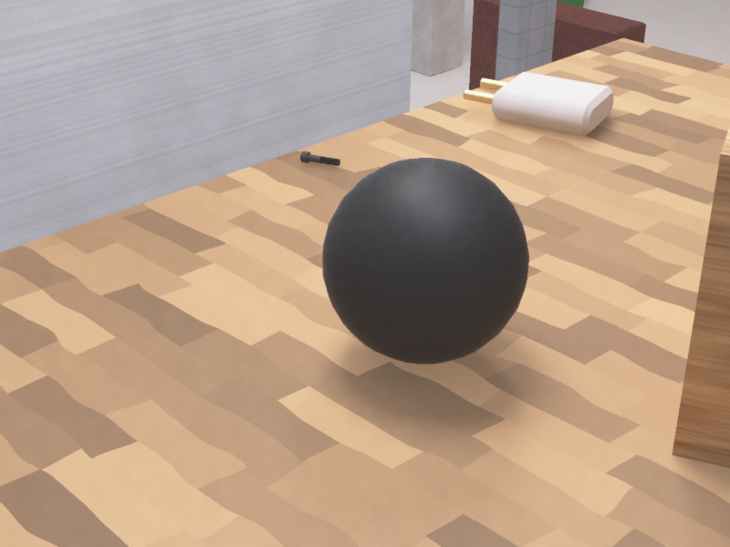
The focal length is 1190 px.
<question>i need the depth for the bolt @ (318, 159)
Tell me briefly.</question>
<answer>About 48.7 cm from the camera.</answer>
<question>What's farther from the viewpoint: the charger @ (547, 102) or the ball @ (425, 261)? Tell me briefly.</question>
<answer>Probably the charger.</answer>
<question>How far back from the lens is the point at (421, 204)? Answer in a sentence.</question>
<answer>The point at (421, 204) sits about 32.2 cm away.</answer>
<question>how far the charger @ (547, 102) from the bolt @ (318, 159)
Tell me briefly.</question>
<answer>~10.8 cm</answer>
<question>The point at (201, 92) closer than 100 cm to the lens?</question>
<answer>Yes.</answer>
